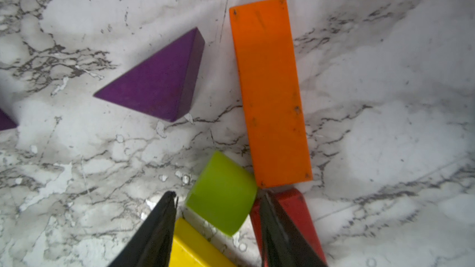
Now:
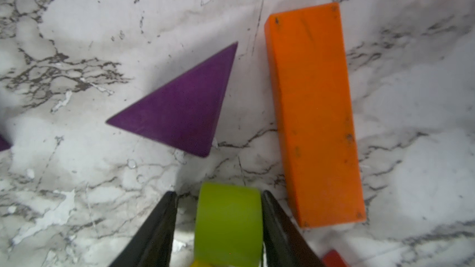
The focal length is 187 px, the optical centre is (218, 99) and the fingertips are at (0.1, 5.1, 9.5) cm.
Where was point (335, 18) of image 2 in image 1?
[282, 9]
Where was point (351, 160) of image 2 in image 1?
[299, 128]
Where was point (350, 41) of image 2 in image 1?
[302, 28]
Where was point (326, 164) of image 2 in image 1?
[279, 131]
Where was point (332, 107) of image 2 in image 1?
[282, 83]
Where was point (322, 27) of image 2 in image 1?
[272, 17]
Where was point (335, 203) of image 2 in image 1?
[287, 166]
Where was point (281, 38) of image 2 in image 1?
[239, 27]
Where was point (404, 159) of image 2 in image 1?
[352, 129]
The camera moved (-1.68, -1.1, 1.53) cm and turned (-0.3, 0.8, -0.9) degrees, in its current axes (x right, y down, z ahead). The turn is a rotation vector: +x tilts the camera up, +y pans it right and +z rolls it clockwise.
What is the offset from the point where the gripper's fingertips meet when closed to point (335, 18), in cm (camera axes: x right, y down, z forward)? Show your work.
Match in image 1: (282, 9)
Lens distortion: small
Corrected for the turn = (282, 9) rotated by (0.3, -0.8, 0.9) degrees = (281, 9)
Parallax in x = 281 - 335 = -54 px
Pixels from centre = 281 - 218 = 63 px
Depth = (focal length * move right - pixels from centre * move ahead) / parallax = (187 * (-1.68) - 63 * 1.53) / (-54) = (-314.16 - 96.39) / (-54) = -410.55 / (-54) = 7.6 cm
Right of the camera: about 4.7 cm
Down from the camera: about -3.1 cm
From the fingertips = (right, down, depth) - fingertips = (4.7, -3.1, 7.6) - (0.1, 5.1, 9.5) = (4.6, -8.2, -1.9) cm
Between the fingers? no
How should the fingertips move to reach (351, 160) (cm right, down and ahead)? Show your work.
Match in image 1: (299, 128)
Lens distortion: small
Corrected for the turn = (299, 128) rotated by (0.3, -0.8, 0.9) degrees = (295, 128)
Parallax in x = 295 - 351 = -56 px
Pixels from centre = 295 - 218 = 77 px
Depth = (focal length * move right - pixels from centre * move ahead) / parallax = (187 * (-1.68) - 77 * 1.53) / (-56) = (-314.16 - 117.81) / (-56) = -431.97 / (-56) = 7.7 cm
Right of the camera = (x - centre x) * depth / focal length = (351 - 218) * 7.7 / 187 = 5.5 cm
Down from the camera = (y - centre y) * depth / focal length = (160 - 99) * 7.7 / 187 = 2.5 cm
From the fingertips = (right, down, depth) - fingertips = (5.5, 2.5, 7.7) - (0.1, 5.1, 9.5) = (5.4, -2.6, -1.8) cm
Between the fingers? no
